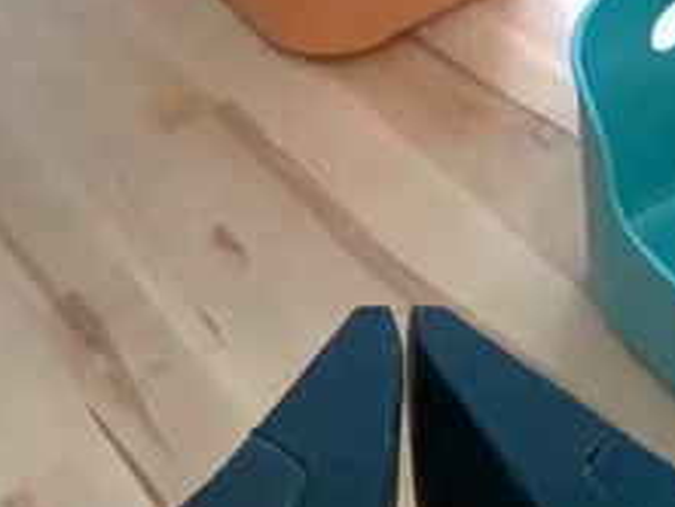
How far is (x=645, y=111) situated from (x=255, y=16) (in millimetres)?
198

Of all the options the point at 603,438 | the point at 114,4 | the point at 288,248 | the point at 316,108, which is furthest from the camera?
the point at 114,4

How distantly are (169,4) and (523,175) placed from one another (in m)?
0.211

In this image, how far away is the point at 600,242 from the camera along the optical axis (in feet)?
1.116

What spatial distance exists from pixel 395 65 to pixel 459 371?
39.6 centimetres

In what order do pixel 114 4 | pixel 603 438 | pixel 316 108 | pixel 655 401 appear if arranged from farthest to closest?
1. pixel 114 4
2. pixel 316 108
3. pixel 655 401
4. pixel 603 438

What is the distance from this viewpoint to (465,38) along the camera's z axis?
48.0 centimetres

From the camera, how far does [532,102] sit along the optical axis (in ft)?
1.480

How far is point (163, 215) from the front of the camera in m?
0.428

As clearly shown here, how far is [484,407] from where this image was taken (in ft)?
0.267

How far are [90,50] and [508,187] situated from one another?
0.731 feet

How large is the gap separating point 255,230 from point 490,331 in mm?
107

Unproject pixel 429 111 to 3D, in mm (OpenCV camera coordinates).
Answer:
(42, -65, 453)

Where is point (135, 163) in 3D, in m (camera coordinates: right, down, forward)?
(-0.091, -0.041, 0.447)

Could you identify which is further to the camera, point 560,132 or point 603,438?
point 560,132

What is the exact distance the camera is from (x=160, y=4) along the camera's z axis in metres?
0.514

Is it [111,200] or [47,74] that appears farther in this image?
[47,74]

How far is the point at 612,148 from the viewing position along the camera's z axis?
37.3 cm

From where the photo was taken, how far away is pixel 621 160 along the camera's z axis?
0.380 meters

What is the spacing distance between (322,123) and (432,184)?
6.2cm

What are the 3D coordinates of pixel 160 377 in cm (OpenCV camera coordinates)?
(-6.7, 4.6, 38.1)

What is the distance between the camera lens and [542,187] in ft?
1.383

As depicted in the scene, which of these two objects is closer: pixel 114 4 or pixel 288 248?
pixel 288 248
